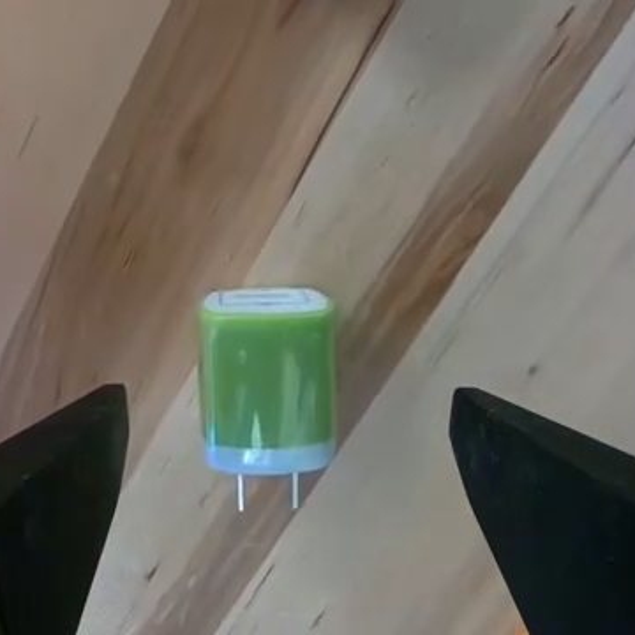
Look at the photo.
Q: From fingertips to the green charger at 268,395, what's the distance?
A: 8 millimeters
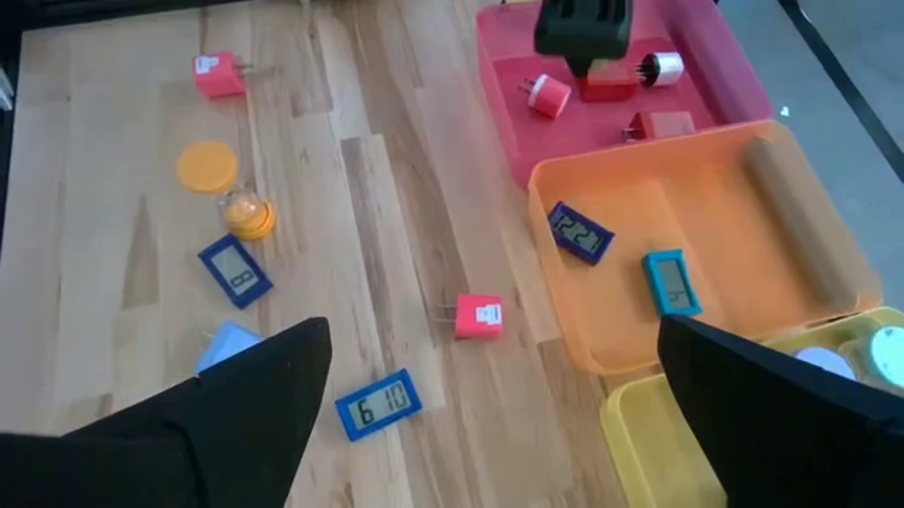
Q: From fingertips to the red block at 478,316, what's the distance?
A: 268 millimeters
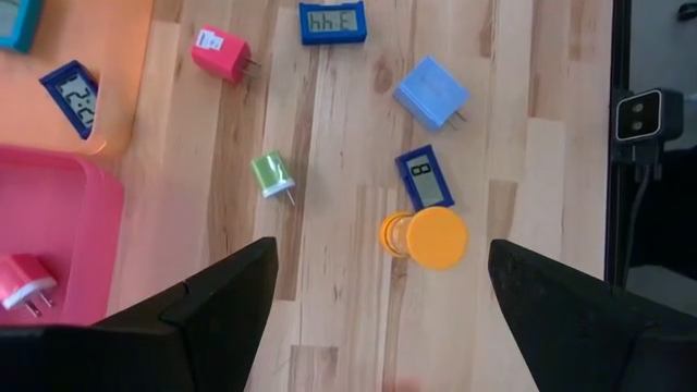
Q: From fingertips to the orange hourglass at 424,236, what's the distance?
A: 141 millimeters
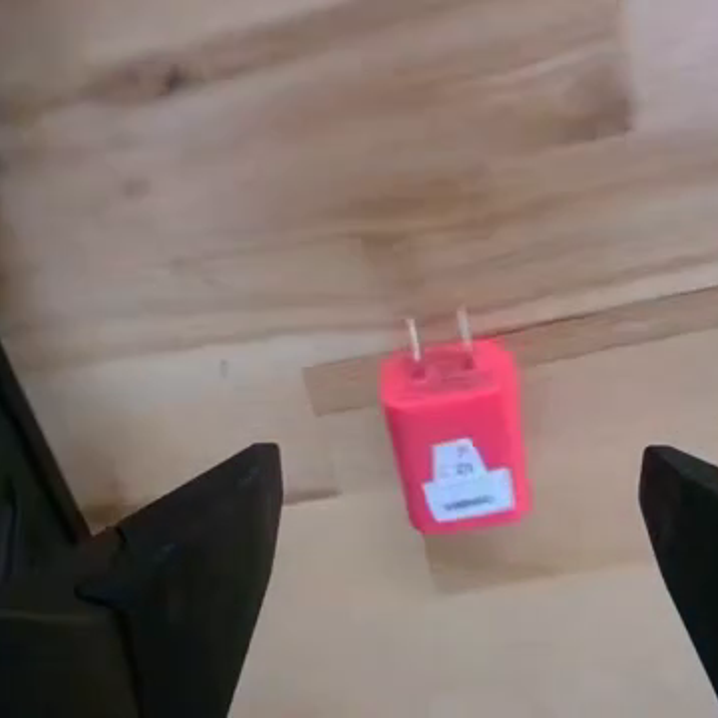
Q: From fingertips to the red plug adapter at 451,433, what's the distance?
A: 44 millimeters
